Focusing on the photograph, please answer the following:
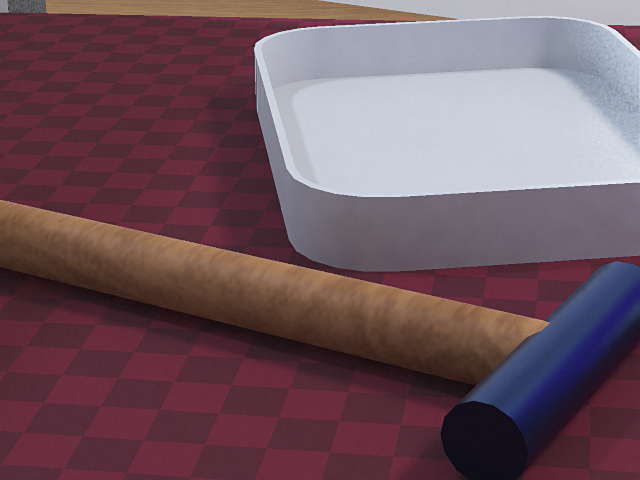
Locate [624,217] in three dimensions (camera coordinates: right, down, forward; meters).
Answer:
(0.114, -0.008, 0.578)

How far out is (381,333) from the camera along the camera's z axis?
0.492m

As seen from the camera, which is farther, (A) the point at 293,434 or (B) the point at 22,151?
(B) the point at 22,151

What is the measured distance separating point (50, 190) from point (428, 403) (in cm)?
24.6

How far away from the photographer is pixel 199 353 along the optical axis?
1.696ft

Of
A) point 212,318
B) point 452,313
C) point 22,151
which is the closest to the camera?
point 452,313

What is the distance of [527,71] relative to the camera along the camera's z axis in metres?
0.802

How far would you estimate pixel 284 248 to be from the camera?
0.599 meters

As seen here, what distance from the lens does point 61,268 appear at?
0.556m

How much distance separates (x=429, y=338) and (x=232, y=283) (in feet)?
0.247

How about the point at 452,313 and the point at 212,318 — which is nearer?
the point at 452,313

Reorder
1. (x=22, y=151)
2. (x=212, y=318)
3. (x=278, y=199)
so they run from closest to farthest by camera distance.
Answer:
(x=212, y=318) → (x=278, y=199) → (x=22, y=151)

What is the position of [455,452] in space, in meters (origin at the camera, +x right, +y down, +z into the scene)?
(0.038, 0.060, 0.438)

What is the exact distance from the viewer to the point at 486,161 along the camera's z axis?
67.7cm

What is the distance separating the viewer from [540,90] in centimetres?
77.1

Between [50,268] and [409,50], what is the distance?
298 mm

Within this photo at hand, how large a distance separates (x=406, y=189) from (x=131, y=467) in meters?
0.234

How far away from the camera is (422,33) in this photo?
0.795 metres

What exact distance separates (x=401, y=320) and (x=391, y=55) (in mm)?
331

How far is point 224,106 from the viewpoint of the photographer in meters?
0.768

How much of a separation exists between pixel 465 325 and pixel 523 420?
0.059 meters

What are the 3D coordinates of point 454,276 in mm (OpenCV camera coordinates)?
(50, 14, 571)

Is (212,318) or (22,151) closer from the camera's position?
(212,318)
